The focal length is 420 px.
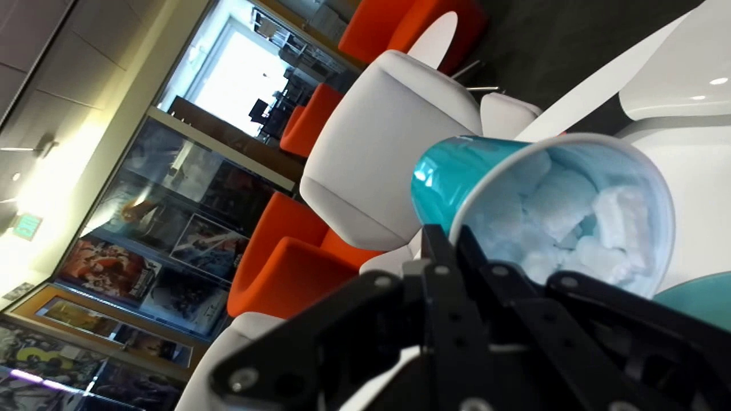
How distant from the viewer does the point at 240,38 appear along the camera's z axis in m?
4.616

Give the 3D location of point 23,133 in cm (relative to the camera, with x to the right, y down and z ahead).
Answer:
(-261.0, -55.6, 317.2)

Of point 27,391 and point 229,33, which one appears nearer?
point 27,391

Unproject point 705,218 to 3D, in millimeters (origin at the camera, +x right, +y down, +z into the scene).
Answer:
(229, 8, 285)

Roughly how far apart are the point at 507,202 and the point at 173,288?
4.737 m

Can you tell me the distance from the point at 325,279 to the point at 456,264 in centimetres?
131.4

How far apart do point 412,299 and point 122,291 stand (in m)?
4.873

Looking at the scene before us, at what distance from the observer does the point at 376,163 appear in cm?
114.3

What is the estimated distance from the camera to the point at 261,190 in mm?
4633

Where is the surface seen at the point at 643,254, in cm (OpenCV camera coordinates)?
(11.2, 2.0, 17.1)

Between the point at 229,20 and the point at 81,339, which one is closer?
the point at 81,339

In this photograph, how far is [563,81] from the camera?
5.541 feet

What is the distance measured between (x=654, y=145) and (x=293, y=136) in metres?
2.256

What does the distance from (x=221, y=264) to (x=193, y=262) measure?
0.281 metres

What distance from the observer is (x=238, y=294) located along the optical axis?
5.329ft

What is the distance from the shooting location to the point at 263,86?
15.395ft

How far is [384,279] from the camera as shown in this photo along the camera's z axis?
0.395 ft

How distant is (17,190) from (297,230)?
3.165m

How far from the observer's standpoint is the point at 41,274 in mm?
3997

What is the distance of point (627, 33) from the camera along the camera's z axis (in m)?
1.501

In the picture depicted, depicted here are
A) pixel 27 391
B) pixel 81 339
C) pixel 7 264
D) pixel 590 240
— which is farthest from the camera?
pixel 7 264

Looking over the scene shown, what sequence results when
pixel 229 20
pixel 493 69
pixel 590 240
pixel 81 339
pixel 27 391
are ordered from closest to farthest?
pixel 590 240 < pixel 493 69 < pixel 27 391 < pixel 81 339 < pixel 229 20

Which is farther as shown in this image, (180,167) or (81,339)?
(180,167)
